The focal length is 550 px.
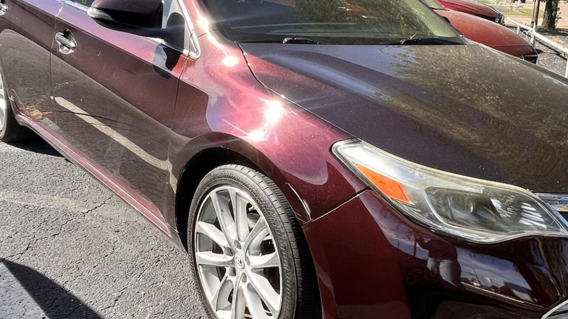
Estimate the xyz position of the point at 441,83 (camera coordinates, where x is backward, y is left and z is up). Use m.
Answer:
(-2.26, -0.66, 0.32)

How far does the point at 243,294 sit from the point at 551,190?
4.01 ft

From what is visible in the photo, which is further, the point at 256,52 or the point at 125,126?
the point at 125,126

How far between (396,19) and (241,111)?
56.4 inches

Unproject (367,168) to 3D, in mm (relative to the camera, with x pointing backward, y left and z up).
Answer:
(-1687, -258, -27)

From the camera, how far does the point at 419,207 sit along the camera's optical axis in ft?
5.23

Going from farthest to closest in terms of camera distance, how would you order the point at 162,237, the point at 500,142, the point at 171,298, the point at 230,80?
the point at 162,237 > the point at 171,298 > the point at 230,80 > the point at 500,142

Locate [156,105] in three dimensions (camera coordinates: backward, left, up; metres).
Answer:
(-2.49, 0.53, 0.24)

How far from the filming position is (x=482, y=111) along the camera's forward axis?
2.03 metres

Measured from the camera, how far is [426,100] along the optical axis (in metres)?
2.04

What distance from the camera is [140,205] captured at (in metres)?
2.73

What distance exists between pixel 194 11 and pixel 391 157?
1.23 m

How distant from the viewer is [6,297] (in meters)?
2.63

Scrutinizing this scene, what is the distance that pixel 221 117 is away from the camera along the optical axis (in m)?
2.13

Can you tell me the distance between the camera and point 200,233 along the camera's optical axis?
2.36 metres

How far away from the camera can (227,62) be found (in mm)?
2241

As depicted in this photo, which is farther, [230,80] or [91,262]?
[91,262]

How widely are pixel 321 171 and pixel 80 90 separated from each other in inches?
70.9

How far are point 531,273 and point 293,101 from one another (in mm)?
966

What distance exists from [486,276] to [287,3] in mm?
1800

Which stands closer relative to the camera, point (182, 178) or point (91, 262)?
point (182, 178)

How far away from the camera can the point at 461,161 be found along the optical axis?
1.68 metres

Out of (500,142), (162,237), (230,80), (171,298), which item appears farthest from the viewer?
(162,237)
